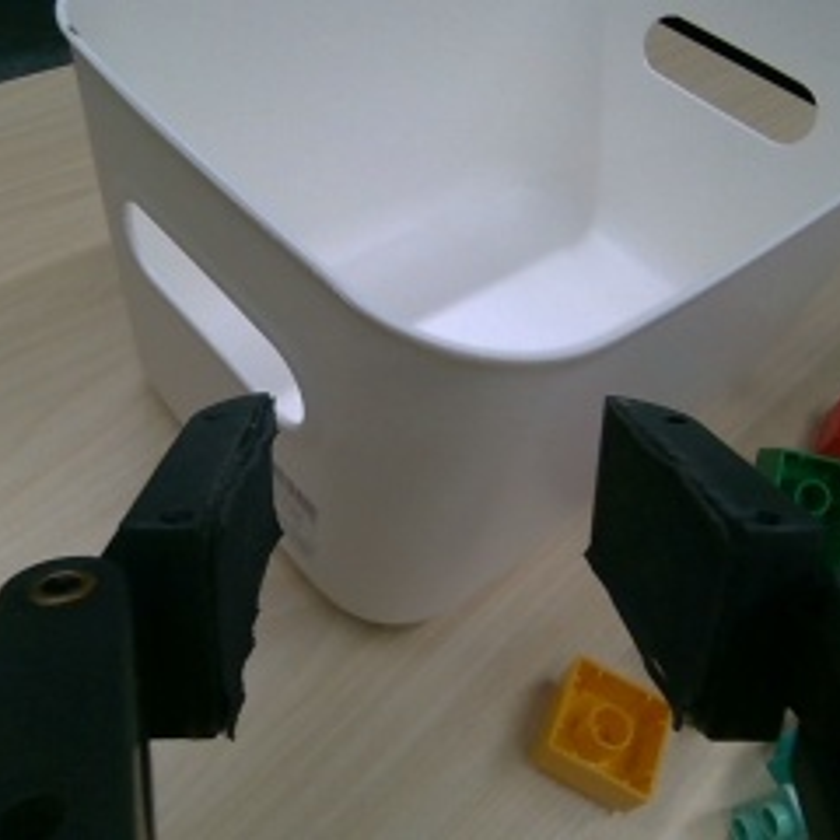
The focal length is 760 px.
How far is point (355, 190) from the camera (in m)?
0.345
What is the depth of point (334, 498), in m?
0.197
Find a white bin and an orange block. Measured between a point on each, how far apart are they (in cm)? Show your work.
White bin: at (505, 239), depth ≈ 38.7 cm
Orange block: at (603, 740), depth ≈ 23.3 cm
Offset in the image plane ≈ 19.1 cm
Depth offset = 38.7 − 23.3 = 15.4 cm
Distance = √(offset in the image plane² + depth offset²) = √(19.1² + 15.4²) = 24.5 cm
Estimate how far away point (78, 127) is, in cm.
40.9
